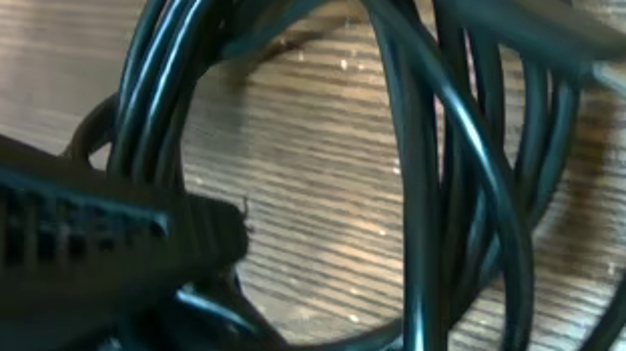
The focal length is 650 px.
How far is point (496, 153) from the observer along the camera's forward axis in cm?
9.6

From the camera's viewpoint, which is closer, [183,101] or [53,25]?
[183,101]

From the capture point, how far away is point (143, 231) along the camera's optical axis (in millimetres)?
131

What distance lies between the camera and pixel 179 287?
0.416 feet

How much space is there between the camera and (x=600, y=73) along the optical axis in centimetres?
8.7

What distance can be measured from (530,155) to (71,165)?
0.088 metres

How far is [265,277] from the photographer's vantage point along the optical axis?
7.38 inches

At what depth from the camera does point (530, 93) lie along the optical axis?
0.115 meters

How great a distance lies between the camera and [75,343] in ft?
0.404

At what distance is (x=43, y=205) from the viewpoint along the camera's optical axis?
0.435 ft

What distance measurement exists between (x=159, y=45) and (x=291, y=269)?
2.63 inches

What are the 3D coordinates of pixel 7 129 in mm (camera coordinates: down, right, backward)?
(-17, -110, -263)

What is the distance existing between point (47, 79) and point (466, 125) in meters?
0.186

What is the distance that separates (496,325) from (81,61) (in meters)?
0.161

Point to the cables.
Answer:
(404,105)

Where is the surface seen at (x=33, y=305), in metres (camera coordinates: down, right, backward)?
(0.020, -0.042, -0.109)

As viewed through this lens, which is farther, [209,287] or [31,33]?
[31,33]

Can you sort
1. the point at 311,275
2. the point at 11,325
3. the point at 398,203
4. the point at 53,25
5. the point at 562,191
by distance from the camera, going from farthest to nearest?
the point at 53,25
the point at 311,275
the point at 398,203
the point at 562,191
the point at 11,325
